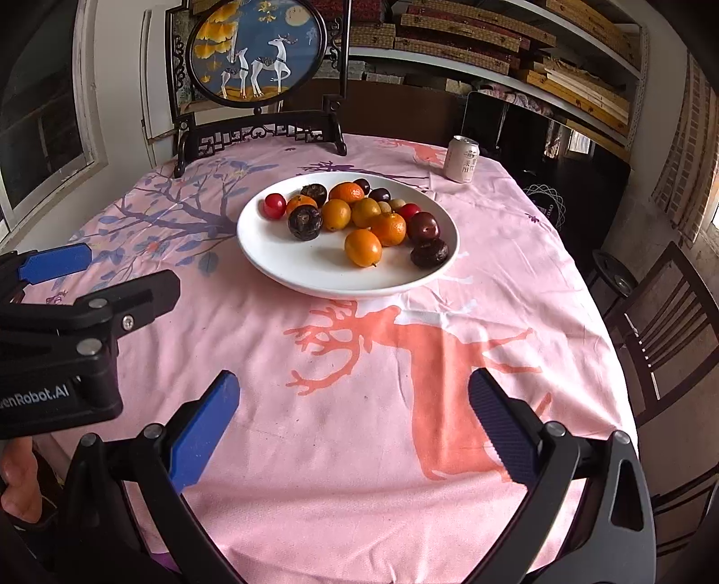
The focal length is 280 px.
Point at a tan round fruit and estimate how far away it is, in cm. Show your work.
Position in the image: (365, 210)
Edges: (354, 223), (374, 200)
Size in the image = sqrt((374 - 354)^2 + (223 - 200)^2) = 30 px
Actual size: about 3.7 cm
Depth = focal length * actual size / size in the image = 280 * 3.7 / 30 = 34.5 cm
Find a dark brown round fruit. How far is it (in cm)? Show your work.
Position in the image: (305, 219)
Edges: (288, 222), (322, 222)
Size in the image = 322 - 288 = 34 px
Actual size: about 3.9 cm
Depth = focal length * actual size / size in the image = 280 * 3.9 / 34 = 32.1 cm
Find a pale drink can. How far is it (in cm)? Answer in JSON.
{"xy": [463, 152], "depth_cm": 45.5}
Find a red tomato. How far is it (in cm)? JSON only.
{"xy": [275, 203], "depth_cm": 31.9}
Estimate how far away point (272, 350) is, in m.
0.219
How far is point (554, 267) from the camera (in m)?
0.318
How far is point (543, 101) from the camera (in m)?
0.888
